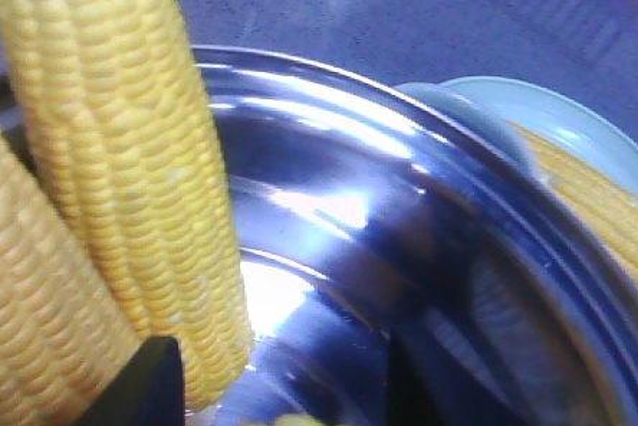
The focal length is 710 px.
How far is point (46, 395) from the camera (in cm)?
15.4
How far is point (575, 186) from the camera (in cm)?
38.8
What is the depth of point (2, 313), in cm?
14.3
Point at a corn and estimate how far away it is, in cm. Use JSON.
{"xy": [105, 75], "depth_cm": 16.0}
